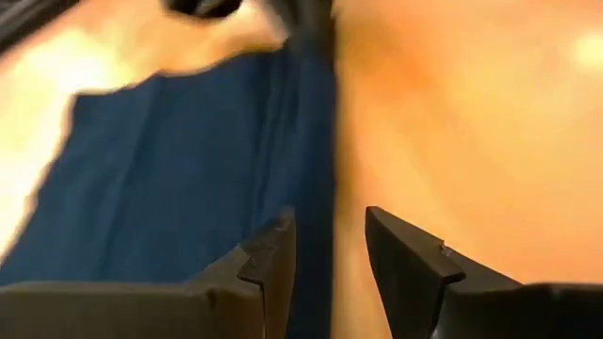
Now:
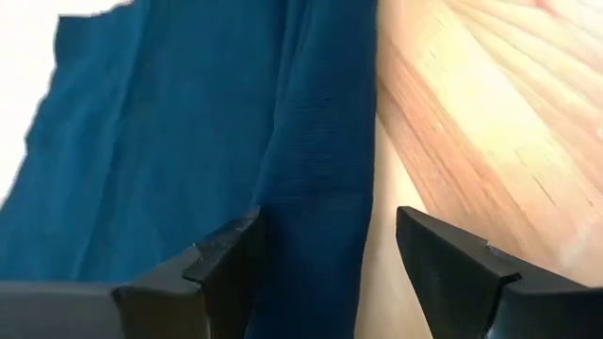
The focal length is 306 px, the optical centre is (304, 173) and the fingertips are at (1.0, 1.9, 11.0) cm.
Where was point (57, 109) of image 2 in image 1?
[68, 170]
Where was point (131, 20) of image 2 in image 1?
[140, 99]
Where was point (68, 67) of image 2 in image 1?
[81, 135]
